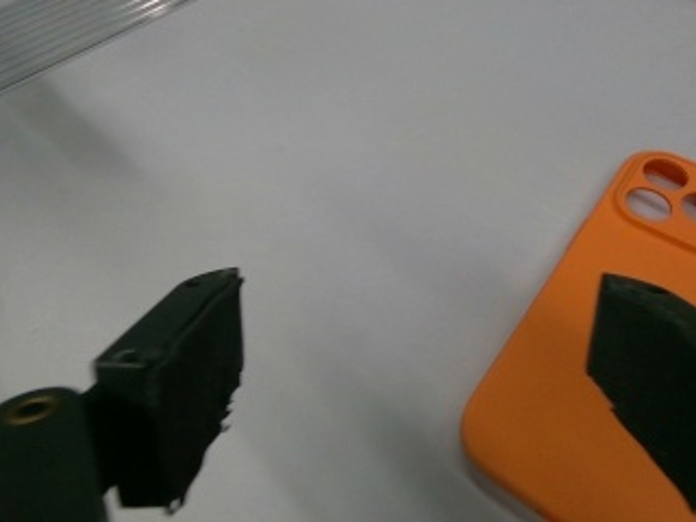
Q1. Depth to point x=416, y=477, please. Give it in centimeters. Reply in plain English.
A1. Approximately 14.2 cm.

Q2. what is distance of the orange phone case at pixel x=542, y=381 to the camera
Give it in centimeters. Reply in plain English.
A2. The orange phone case at pixel x=542, y=381 sits about 14.5 cm away.

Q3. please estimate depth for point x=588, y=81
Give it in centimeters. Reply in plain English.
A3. Depth: 23.4 cm.

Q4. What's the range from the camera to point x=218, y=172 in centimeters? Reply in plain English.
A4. 22.8 cm from the camera.

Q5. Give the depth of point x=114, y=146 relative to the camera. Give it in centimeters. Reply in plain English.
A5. Close to 24.8 cm.

